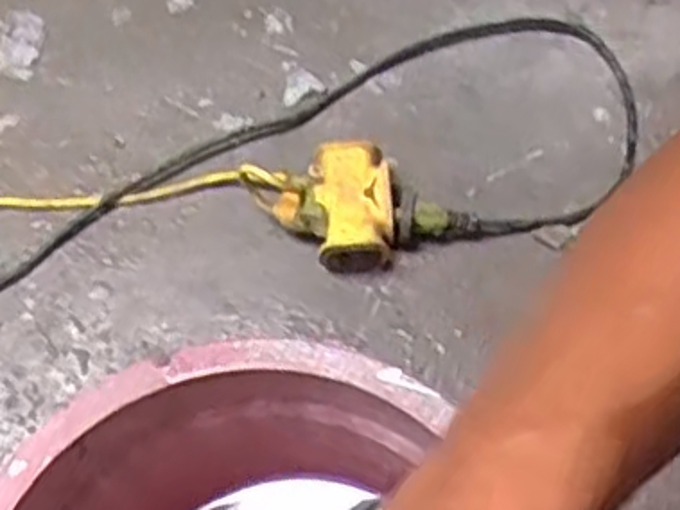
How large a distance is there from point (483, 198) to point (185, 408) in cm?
31.9

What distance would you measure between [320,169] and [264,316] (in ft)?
0.37

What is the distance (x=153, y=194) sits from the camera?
2.547 feet

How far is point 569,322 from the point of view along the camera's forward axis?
0.913ft

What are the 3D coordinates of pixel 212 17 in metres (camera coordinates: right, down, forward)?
(-0.104, -0.193, 0.834)

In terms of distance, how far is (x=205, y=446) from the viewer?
54.6cm

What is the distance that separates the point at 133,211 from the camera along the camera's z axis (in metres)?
0.78

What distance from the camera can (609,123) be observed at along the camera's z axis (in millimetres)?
760

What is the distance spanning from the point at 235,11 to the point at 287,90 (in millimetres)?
91

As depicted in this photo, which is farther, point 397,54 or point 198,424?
point 397,54

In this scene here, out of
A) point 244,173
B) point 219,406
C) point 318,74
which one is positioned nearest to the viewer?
point 219,406

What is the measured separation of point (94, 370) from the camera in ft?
2.38

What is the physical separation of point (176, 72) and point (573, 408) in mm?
616

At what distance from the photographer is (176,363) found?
501mm

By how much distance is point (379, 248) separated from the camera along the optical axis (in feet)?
2.31

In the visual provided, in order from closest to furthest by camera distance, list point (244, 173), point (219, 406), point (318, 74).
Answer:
point (219, 406)
point (244, 173)
point (318, 74)

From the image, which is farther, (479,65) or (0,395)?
(479,65)

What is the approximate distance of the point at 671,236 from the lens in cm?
29.3

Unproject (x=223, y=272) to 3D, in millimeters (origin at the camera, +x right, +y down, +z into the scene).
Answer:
(-84, 12, 746)

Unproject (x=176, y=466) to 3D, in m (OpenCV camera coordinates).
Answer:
(-0.086, 0.111, 0.551)

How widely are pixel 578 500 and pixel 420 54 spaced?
1.971 feet

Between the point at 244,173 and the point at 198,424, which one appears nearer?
the point at 198,424

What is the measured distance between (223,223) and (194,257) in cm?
3.2
